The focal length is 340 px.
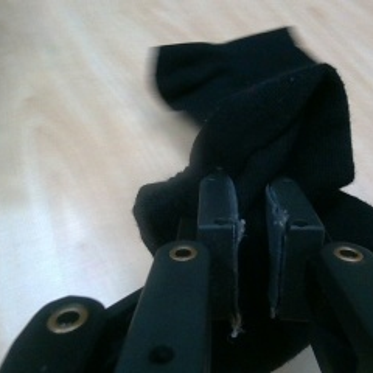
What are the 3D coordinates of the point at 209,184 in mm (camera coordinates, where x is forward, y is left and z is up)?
(96, -7, 1)

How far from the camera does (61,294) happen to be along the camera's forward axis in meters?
0.168

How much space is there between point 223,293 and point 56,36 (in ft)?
0.844

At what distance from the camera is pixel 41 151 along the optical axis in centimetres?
21.3

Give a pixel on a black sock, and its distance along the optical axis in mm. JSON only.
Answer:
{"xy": [272, 117], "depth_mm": 100}

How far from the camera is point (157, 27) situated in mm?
263

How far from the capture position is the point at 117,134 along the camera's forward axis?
0.214 meters

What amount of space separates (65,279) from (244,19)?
22.4 cm

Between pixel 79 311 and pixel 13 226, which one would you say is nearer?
pixel 79 311

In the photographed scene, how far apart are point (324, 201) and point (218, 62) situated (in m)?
0.119

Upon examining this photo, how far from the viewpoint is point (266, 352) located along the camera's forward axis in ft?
0.290

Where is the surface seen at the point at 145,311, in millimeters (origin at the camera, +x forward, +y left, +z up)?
(56, 7, -21)

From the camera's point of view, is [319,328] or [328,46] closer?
[319,328]

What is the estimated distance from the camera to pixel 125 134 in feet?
0.701

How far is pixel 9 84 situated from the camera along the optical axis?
0.244m

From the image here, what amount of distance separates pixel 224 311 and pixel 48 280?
0.396 ft

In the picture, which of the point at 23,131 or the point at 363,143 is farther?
the point at 23,131

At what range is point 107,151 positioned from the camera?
0.208 m
